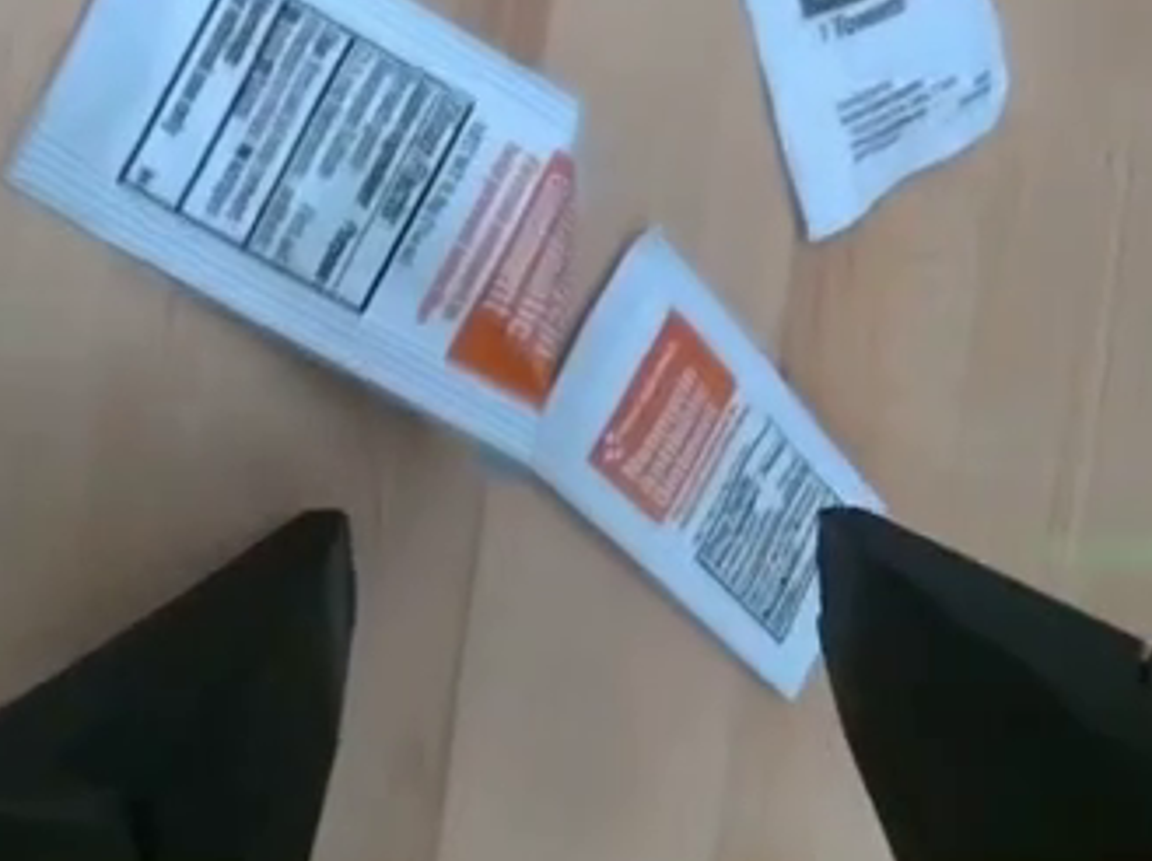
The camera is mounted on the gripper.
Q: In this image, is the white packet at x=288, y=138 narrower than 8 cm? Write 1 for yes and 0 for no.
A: 1
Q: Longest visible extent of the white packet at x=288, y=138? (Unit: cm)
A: 5.3 cm.
